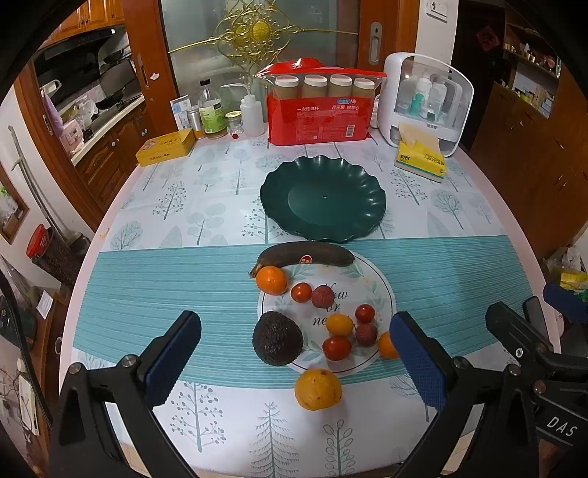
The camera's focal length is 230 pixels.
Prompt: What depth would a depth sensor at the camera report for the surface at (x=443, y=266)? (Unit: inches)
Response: ~13.5in

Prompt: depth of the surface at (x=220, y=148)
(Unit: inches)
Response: ~22.9in

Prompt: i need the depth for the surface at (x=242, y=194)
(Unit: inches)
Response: ~18.0in

